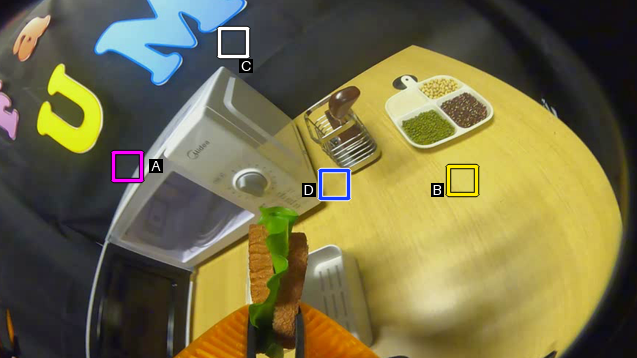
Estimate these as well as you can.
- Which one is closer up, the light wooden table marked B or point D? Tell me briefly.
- The light wooden table marked B is in front.
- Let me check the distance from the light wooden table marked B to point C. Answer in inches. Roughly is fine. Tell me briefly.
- Roughly 22 in in a straight line.
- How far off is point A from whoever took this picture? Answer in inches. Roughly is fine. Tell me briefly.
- Its depth is about 22 in.
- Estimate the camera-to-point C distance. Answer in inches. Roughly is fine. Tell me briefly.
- It's about 18 in away.
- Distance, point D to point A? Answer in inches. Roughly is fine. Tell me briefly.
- About 25 in apart.
